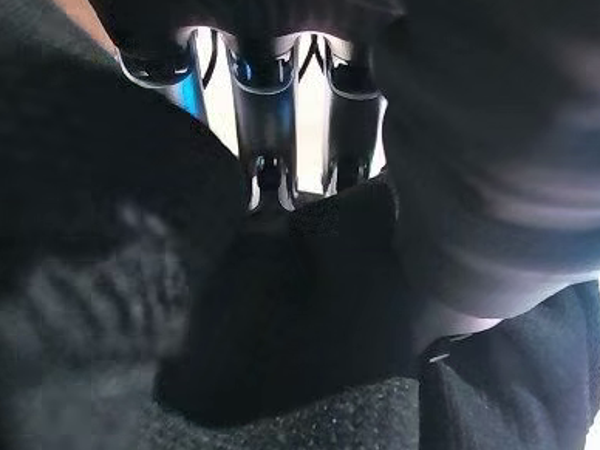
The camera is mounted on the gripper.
Q: How far is the spot at pixel (161, 367) from where the picture was taken? Use a full sentence.
A: From where the picture was taken, the spot at pixel (161, 367) is about 7.3 cm away.
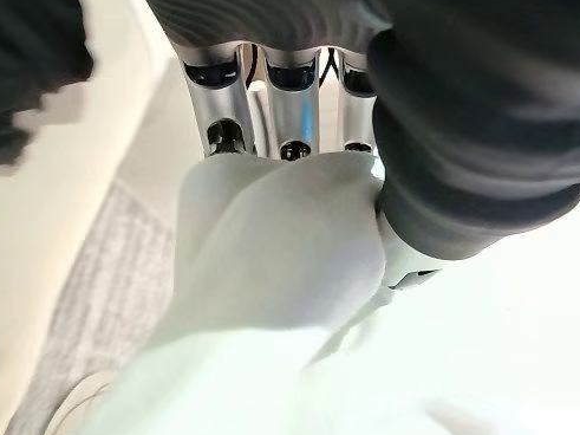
Q: How far is the spot at pixel (565, 195) from where the picture was taken? Use a full sentence.
A: From where the picture was taken, the spot at pixel (565, 195) is about 6.6 cm away.
